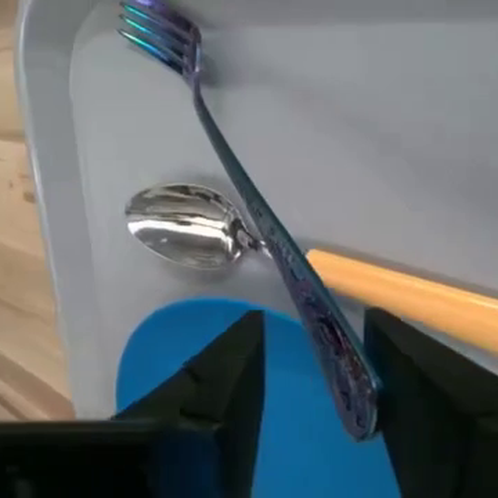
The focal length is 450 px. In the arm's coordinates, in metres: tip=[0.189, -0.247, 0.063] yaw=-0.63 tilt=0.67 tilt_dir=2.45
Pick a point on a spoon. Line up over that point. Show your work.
Spoon: pixel (352, 284)
Spot straight below the gripper: (428, 251)
Gap right in the image ≈ -0.024 m
Gap up in the image ≈ -0.015 m
Image right, in the arm's axes = (cos(yaw), sin(yaw)) = (cos(-0.63), sin(-0.63)) = (0.808, -0.589)
Image up, in the arm's axes = (-sin(yaw), cos(yaw)) = (0.589, 0.808)
Move = gap right * image right + gap up * image up = -0.024 * (0.808, -0.589) + (-0.015) * (0.589, 0.808) = (-0.028, 0.002) m
Goal = tip + move = (0.189, -0.247) + (-0.028, 0.002) = (0.161, -0.245) m
Distance to move = sqrt((-0.028)^2 + 0.002^2) = 0.028 m
Already lined up (within 0.02 m)? 0.028 >= 0.02, so no
